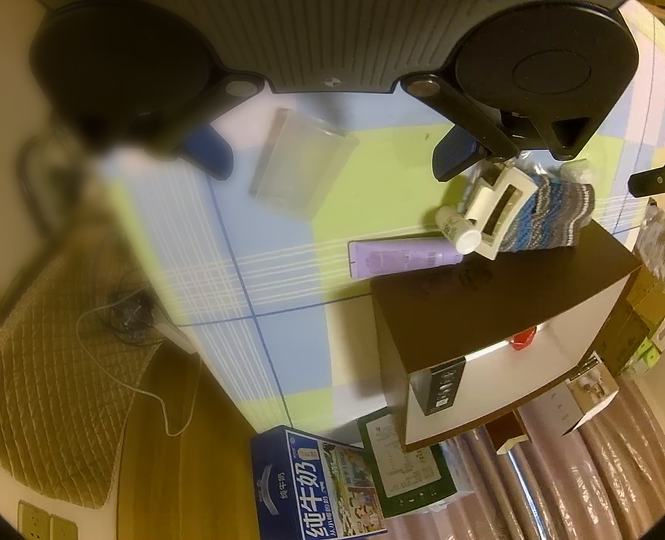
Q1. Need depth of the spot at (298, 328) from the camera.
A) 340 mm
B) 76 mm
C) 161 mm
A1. A)

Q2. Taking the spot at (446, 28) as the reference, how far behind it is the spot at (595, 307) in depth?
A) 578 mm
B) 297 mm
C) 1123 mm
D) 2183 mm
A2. B)

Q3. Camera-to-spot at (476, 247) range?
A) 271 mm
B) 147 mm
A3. A)

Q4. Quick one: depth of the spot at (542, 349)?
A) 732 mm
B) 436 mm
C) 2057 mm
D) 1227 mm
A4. B)

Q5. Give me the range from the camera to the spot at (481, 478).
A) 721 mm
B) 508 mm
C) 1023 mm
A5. C)

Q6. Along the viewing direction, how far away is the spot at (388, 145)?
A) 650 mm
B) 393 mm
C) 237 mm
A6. C)

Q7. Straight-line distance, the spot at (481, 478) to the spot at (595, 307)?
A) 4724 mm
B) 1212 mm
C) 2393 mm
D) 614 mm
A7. B)

